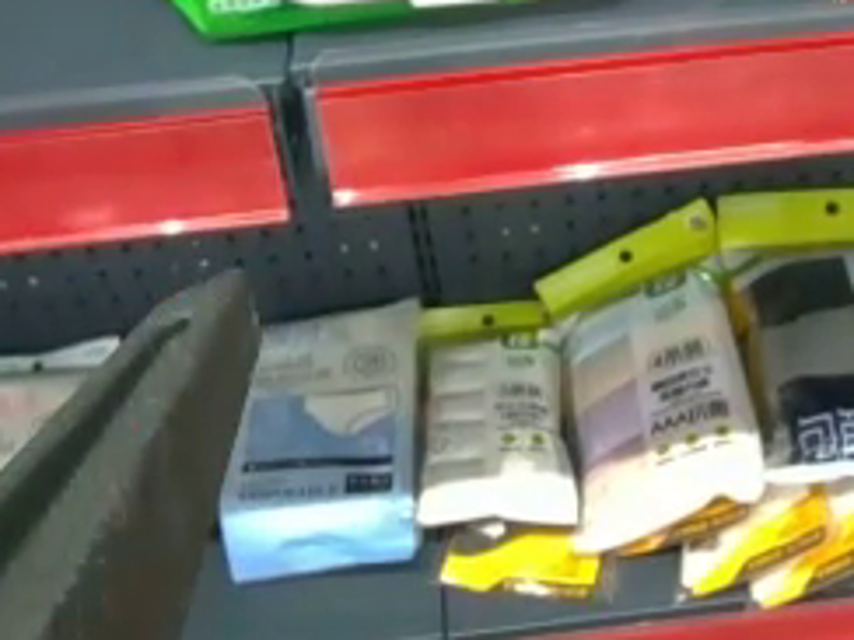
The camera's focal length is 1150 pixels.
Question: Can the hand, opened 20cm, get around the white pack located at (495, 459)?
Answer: Yes.

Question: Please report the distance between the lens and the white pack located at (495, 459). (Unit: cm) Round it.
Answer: Approximately 71cm.

